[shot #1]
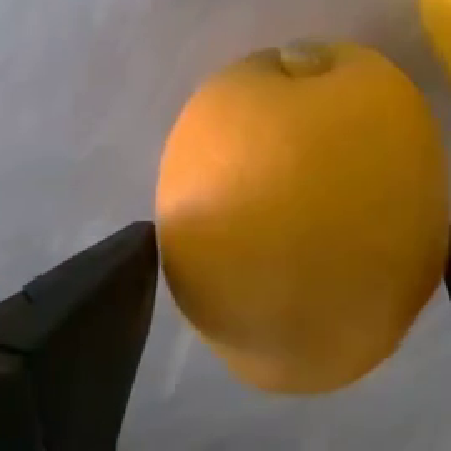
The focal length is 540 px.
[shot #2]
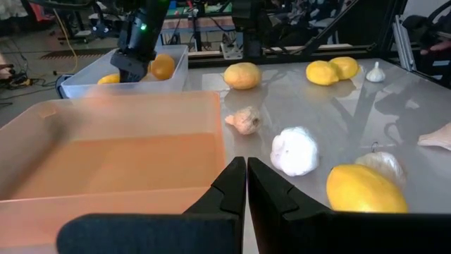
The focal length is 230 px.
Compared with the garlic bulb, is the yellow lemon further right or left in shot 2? right
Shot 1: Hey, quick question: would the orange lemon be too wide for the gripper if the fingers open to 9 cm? no
